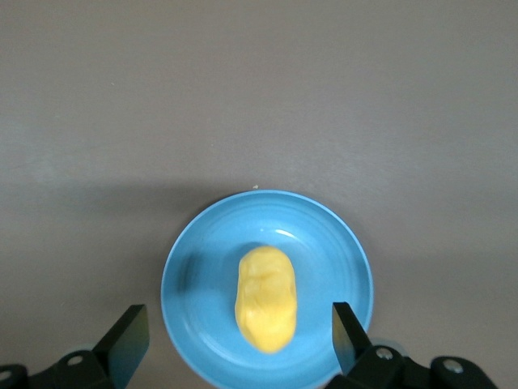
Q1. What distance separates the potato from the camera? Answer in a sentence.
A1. The depth of the potato is 253 mm.

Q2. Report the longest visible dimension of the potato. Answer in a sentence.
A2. The length of the potato is about 89 mm.

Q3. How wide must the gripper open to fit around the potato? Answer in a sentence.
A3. The real-world width of the potato is close to 50 mm.

